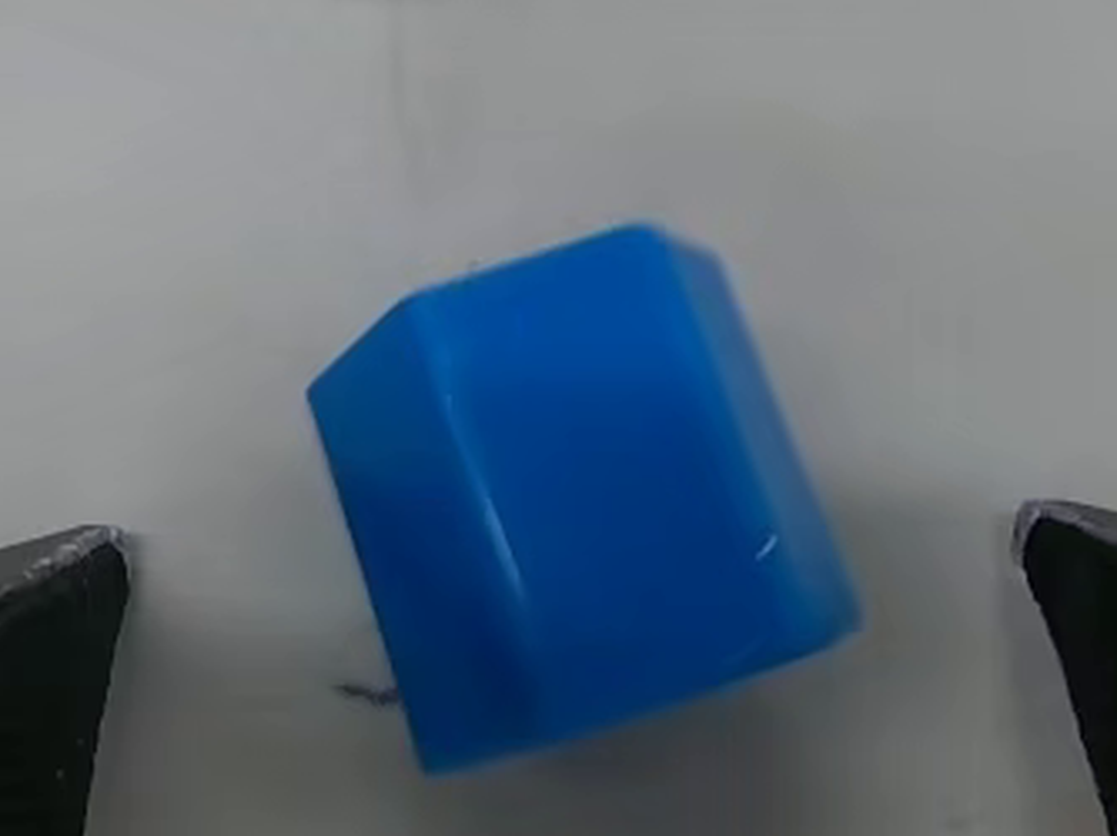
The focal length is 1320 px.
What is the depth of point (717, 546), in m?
0.08
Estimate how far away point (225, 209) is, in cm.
10.6
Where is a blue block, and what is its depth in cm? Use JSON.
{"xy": [580, 493], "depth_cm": 8.1}
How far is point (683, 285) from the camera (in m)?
0.09
